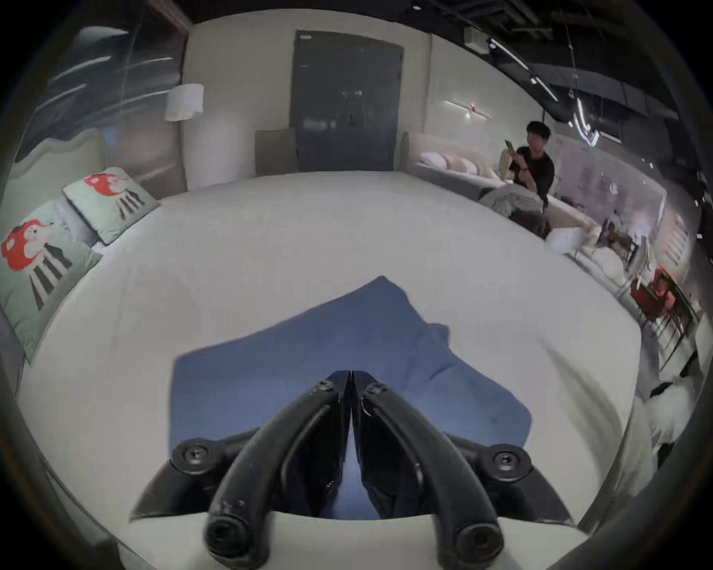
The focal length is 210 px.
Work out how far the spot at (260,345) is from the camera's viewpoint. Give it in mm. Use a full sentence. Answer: The spot at (260,345) sits 186 millimetres from the camera.
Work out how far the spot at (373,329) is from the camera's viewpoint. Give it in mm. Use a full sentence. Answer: The spot at (373,329) sits 205 millimetres from the camera.
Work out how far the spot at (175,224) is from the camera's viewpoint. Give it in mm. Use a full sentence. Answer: The spot at (175,224) sits 465 millimetres from the camera.
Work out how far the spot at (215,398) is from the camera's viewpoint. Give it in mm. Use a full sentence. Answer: The spot at (215,398) sits 134 millimetres from the camera.
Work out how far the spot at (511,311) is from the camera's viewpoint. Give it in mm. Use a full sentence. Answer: The spot at (511,311) sits 241 millimetres from the camera.
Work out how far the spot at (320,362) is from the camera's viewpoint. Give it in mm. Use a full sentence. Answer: The spot at (320,362) sits 173 millimetres from the camera.
